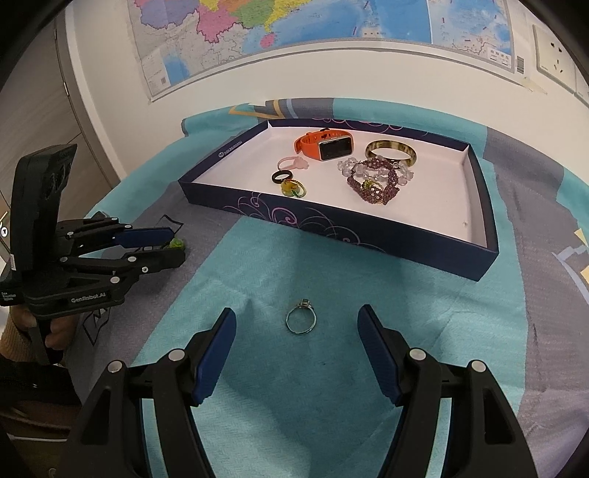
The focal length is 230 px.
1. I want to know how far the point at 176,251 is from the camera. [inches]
6.7 in.
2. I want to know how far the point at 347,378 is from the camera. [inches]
4.1 in.
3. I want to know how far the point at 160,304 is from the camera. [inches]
6.1 in.
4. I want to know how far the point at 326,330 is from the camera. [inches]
4.9 in.
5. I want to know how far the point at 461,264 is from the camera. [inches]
4.6 in.
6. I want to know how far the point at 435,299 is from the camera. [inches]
4.7 in.
